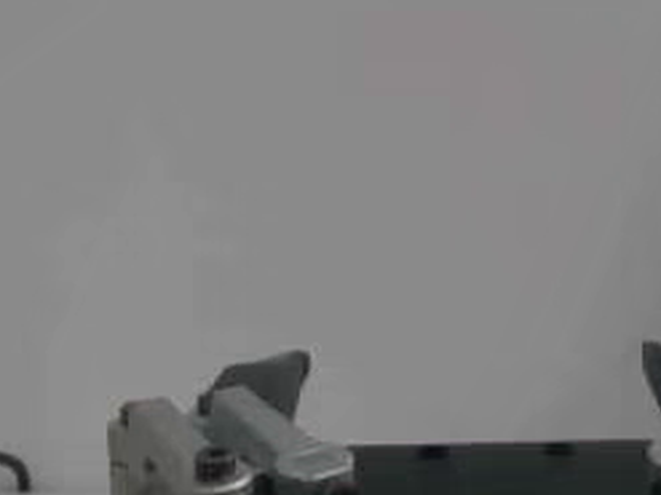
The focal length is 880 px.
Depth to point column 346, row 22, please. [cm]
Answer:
About 60.3 centimetres from the camera.
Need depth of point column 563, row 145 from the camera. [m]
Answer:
About 0.607 metres.
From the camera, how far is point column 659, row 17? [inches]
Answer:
Roughly 23.9 inches from the viewpoint.
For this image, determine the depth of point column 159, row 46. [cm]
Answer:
The camera is 60.1 centimetres from point column 159, row 46.
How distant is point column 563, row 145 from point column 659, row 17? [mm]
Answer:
Looks like 121 millimetres.
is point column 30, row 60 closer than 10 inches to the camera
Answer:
No.
